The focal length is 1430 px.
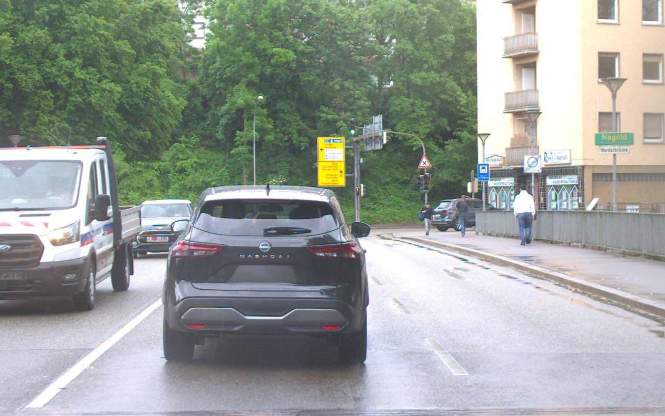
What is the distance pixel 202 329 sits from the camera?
11844 mm

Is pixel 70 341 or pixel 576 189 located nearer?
pixel 70 341

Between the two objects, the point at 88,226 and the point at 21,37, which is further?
the point at 21,37

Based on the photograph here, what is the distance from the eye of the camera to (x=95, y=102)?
66.7 m

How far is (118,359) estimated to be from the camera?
12864 mm

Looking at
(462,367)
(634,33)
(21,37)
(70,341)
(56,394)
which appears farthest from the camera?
(634,33)

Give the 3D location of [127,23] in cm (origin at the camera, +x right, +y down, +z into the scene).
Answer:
(-989, -881, 6864)

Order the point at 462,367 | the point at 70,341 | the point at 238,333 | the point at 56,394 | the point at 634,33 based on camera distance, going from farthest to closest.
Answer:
the point at 634,33
the point at 70,341
the point at 462,367
the point at 238,333
the point at 56,394

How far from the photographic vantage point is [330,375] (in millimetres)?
12055

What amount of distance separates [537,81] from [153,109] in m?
20.2

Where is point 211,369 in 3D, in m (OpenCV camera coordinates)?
(-1.00, 1.33, 11.82)

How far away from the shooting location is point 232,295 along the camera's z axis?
11828 mm

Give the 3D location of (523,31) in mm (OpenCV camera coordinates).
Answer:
(10035, -9213, 75137)

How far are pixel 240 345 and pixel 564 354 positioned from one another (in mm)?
3621

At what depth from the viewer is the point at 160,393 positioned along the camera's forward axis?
1106cm

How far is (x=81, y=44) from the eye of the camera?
222ft

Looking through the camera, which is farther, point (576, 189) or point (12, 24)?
point (576, 189)

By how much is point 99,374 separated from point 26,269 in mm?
6324

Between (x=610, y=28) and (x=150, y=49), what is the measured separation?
22240mm

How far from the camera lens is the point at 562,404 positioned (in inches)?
422

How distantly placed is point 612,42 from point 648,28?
220cm

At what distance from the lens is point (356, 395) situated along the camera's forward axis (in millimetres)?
11328

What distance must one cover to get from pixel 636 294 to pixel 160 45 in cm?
5393
